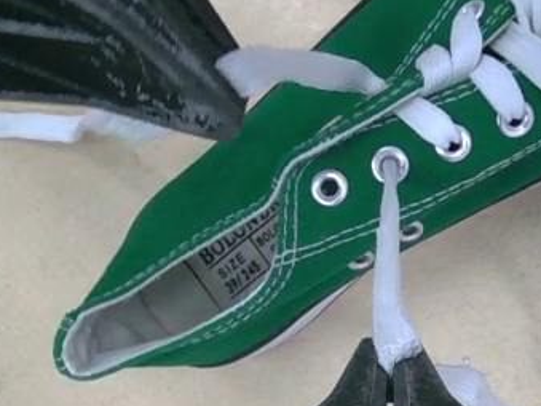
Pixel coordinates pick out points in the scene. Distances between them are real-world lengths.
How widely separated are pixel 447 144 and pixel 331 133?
0.032 m

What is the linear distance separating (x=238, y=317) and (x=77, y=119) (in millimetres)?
130

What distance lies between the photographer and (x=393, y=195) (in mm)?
181

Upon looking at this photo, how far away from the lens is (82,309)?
211 millimetres

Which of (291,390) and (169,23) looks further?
(291,390)

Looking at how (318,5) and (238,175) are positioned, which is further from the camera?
(318,5)

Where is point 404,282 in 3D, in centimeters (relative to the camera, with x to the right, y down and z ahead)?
(4.8, 2.8, 24.3)

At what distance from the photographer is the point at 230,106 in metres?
0.145

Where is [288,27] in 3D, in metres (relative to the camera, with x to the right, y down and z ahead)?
(0.008, -0.062, 0.261)

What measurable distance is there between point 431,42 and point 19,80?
0.104m

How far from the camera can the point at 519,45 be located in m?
0.178

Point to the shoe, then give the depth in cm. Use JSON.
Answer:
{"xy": [347, 197], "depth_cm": 19.0}

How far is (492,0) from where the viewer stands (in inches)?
7.34

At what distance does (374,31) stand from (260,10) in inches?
2.88

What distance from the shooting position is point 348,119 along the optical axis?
18.9 cm

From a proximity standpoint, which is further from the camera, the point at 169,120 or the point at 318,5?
the point at 318,5

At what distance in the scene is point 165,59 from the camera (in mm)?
131

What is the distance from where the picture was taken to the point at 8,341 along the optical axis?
311mm
